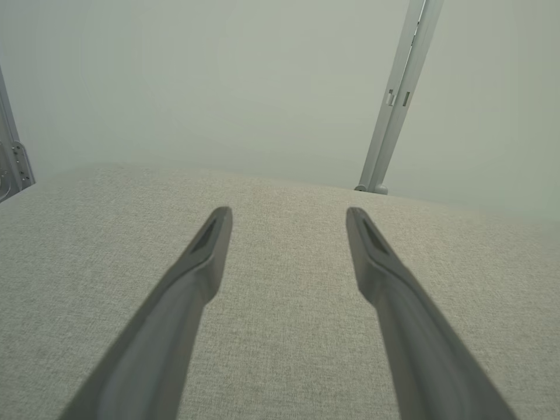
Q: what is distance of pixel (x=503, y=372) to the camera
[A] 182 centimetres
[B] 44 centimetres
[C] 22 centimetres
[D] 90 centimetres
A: [C] 22 centimetres
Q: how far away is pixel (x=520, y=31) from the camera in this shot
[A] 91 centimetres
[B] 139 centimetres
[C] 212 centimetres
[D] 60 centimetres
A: [D] 60 centimetres
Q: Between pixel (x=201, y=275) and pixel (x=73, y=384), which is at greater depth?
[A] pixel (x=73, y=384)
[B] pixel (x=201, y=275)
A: [A] pixel (x=73, y=384)
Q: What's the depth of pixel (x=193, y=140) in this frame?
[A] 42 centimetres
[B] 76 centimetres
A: [B] 76 centimetres
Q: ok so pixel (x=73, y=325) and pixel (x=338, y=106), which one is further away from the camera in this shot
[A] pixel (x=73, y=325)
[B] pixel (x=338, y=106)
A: [B] pixel (x=338, y=106)
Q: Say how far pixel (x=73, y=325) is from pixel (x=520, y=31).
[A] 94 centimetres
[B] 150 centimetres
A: [A] 94 centimetres
